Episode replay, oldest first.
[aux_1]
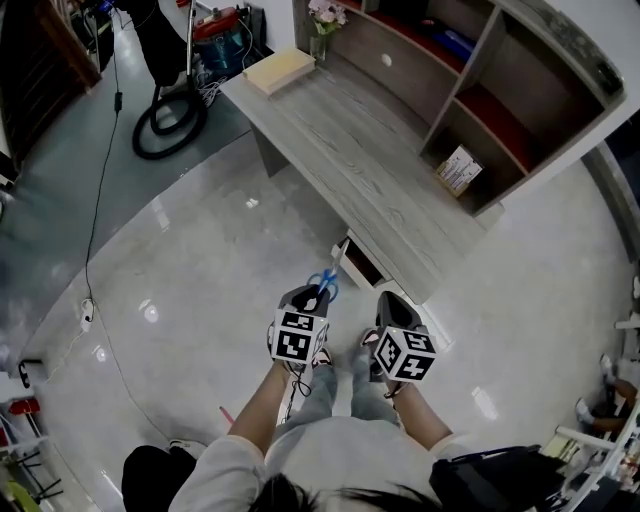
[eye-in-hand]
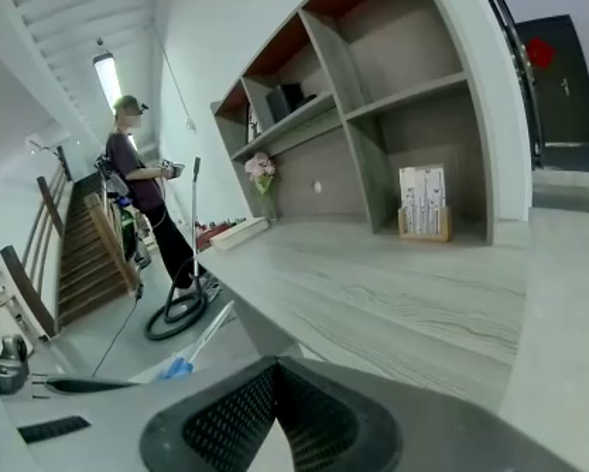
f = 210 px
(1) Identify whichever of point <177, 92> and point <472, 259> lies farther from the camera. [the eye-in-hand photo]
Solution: Point <177, 92>.
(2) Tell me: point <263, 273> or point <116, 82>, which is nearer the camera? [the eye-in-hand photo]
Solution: Point <263, 273>.
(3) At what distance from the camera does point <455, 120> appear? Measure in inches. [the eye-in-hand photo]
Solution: 14.3 inches.
